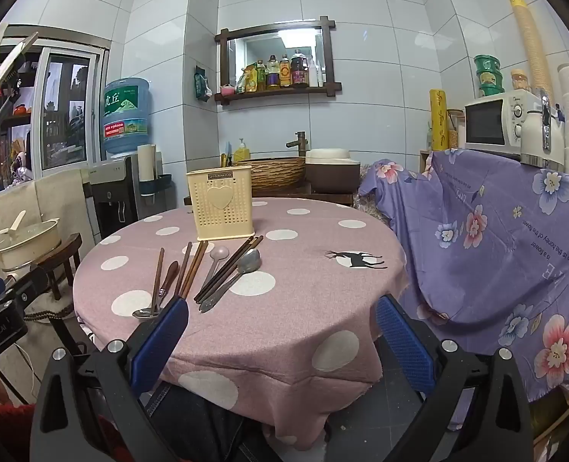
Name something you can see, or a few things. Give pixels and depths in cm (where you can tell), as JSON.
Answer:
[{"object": "pink spoon", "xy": [216, 260], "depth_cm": 39.8}, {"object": "sink basin", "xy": [276, 171], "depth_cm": 99.7}, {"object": "round pink polka-dot table", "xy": [319, 296], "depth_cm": 29.8}, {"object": "cream perforated utensil holder", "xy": [222, 208], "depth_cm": 48.9}, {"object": "metal spoon", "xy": [239, 275], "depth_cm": 35.3}, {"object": "purple floral cloth", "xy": [489, 243]}]

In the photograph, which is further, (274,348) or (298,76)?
(298,76)

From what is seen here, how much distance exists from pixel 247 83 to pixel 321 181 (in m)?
0.802

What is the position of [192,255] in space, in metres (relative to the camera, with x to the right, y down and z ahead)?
(-0.180, 0.049, 0.431)

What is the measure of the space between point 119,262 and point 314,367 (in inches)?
16.85

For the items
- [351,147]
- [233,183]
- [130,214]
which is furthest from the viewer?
[351,147]

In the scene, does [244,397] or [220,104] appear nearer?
[244,397]

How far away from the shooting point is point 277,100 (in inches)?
49.56

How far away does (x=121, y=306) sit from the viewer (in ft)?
0.872

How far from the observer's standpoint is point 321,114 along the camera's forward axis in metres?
1.250

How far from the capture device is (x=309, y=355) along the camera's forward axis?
0.744 feet

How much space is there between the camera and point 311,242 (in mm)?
477

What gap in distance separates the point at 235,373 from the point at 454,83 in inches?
62.69

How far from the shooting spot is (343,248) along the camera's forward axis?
0.438 meters

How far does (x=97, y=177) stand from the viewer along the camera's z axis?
85.1 cm

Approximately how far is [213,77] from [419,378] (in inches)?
63.83

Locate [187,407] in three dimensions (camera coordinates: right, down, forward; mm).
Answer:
(-117, 216, 208)

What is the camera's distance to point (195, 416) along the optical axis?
7.97 inches
